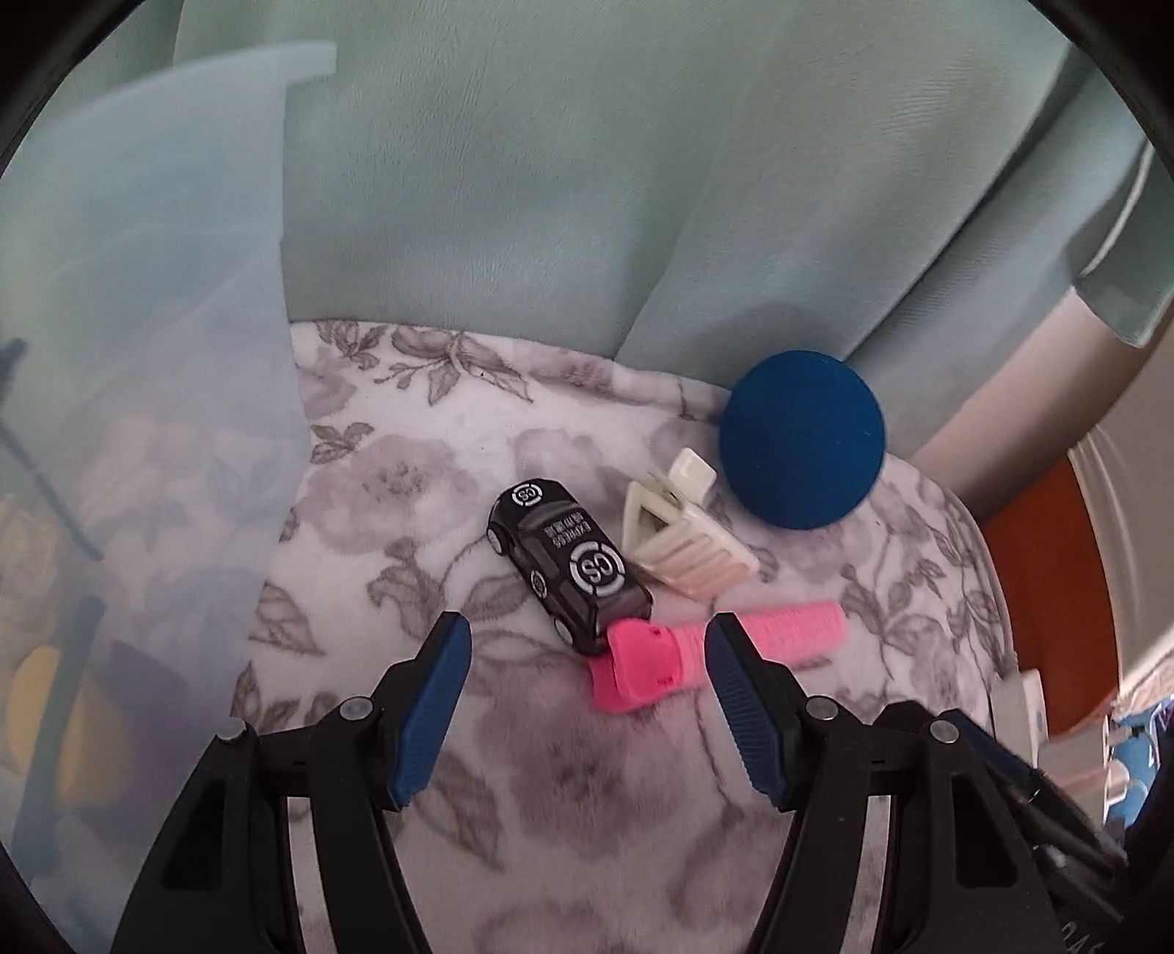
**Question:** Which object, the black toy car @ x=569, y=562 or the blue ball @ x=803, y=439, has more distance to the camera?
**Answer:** The blue ball.

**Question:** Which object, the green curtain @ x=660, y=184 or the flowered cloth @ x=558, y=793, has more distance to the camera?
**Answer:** The green curtain.

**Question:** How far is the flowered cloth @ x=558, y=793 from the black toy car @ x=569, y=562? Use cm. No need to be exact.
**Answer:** 8 centimetres.

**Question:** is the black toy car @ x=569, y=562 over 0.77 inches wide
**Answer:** Yes.

